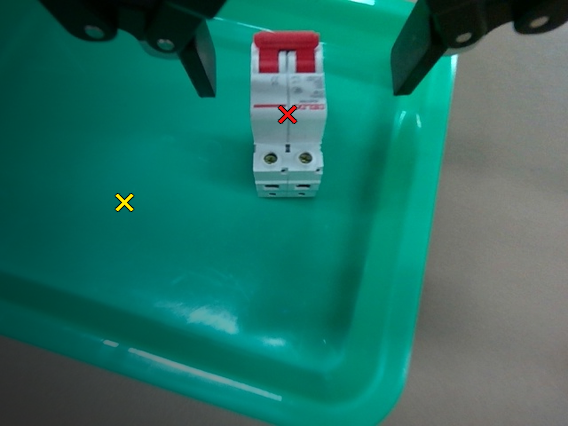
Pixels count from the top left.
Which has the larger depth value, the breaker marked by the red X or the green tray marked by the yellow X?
the green tray
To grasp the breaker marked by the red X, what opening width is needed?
approx. 3.5 centimetres
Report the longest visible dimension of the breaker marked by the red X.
approx. 8.9 centimetres
